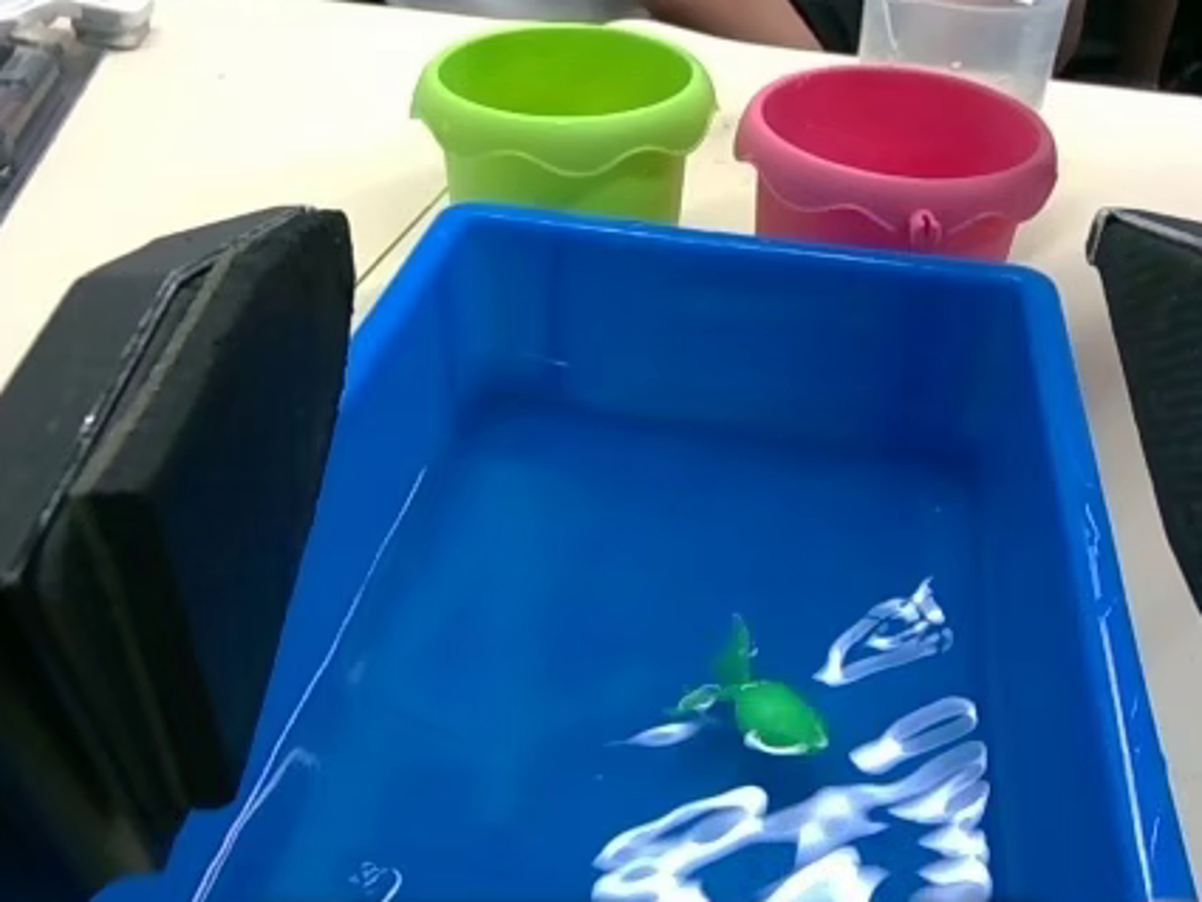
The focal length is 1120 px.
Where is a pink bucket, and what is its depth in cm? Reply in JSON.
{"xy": [920, 131], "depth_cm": 44.5}
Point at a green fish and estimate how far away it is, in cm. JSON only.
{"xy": [776, 722], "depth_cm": 26.5}
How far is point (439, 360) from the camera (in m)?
0.339
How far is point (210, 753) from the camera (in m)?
0.068
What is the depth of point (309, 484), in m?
0.086
